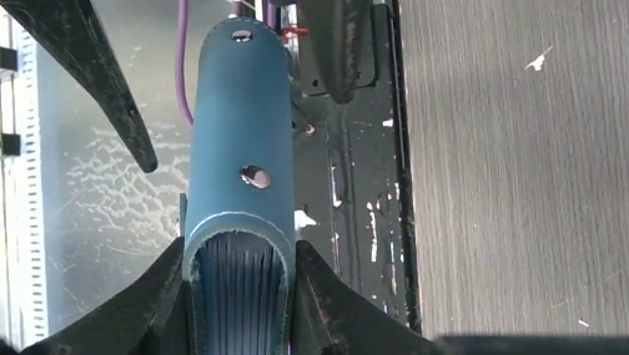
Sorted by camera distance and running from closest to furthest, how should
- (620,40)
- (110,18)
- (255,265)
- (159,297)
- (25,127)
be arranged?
(159,297), (255,265), (620,40), (110,18), (25,127)

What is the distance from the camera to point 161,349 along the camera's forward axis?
8.2cm

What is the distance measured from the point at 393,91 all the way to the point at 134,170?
0.30 metres

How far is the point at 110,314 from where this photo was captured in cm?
8.5

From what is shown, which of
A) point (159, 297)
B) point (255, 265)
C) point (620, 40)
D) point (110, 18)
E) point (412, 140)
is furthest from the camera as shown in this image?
point (110, 18)

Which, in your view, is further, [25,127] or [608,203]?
[25,127]

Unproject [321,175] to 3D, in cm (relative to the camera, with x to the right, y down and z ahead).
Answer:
(0.5, -0.2, 48.8)

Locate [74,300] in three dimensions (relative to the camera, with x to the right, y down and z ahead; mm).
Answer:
(-294, 152, 630)

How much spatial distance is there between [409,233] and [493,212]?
0.220 ft

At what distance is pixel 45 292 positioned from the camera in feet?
2.14

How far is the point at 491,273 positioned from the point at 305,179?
0.17m

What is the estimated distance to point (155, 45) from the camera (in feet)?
1.89

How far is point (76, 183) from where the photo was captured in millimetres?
629

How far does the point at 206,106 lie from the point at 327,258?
358 mm

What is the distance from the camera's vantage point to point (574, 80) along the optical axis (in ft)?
1.34

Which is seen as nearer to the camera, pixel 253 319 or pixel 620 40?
pixel 253 319

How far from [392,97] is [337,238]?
0.13 meters

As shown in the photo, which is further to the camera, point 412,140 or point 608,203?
point 412,140

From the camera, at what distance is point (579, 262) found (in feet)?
1.32

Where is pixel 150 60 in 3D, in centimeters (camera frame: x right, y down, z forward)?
(-18.1, -12.9, 57.9)

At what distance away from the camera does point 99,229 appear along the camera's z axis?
0.61 meters

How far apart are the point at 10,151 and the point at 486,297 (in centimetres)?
59.3

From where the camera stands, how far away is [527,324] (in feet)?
1.37
